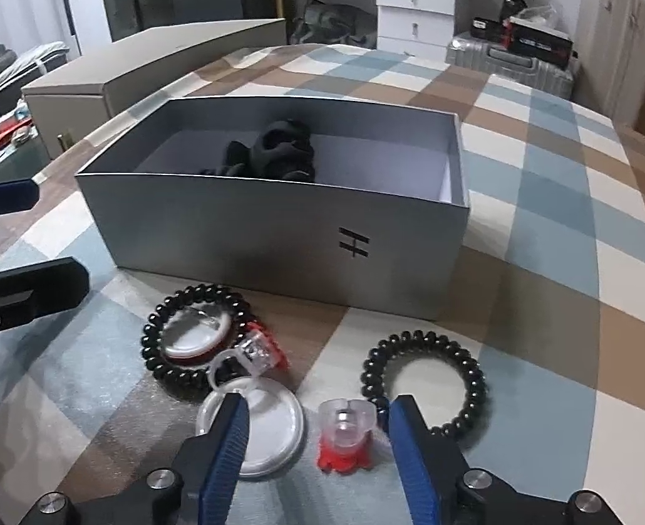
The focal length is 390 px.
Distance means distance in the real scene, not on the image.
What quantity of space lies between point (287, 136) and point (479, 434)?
7.11 inches

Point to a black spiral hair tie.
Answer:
(473,371)

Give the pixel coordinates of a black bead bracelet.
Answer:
[160, 364]

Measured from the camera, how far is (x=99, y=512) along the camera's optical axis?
0.06m

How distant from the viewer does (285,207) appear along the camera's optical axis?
0.495 feet

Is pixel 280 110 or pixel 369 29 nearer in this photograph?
pixel 280 110

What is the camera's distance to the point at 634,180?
0.30m

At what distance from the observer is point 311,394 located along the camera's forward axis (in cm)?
15.0

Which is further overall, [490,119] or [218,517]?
[490,119]

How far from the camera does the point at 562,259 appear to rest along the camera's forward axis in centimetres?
20.7

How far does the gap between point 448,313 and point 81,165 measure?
344 mm

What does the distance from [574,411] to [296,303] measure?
14.2 cm

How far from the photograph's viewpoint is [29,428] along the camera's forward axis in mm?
131

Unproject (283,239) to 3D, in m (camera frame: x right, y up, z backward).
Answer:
(-0.017, 0.010, -0.163)

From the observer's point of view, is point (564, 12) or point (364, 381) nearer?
point (364, 381)

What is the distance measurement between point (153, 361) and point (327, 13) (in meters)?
2.08

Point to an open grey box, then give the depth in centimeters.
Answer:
(248, 220), 15.9 centimeters

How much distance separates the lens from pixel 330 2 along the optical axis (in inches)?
73.98

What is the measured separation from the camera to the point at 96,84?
39.3 cm

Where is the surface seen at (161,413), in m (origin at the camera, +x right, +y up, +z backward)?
(-0.067, -0.062, -0.142)
